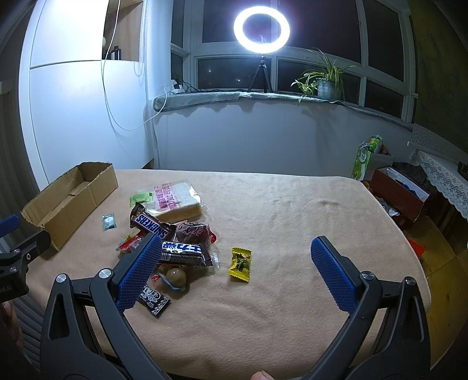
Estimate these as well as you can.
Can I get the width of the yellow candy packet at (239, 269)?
About 2.4 cm.
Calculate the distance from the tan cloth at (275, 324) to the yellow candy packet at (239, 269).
About 8.5 cm.
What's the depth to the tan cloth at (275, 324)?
About 15.0 cm.
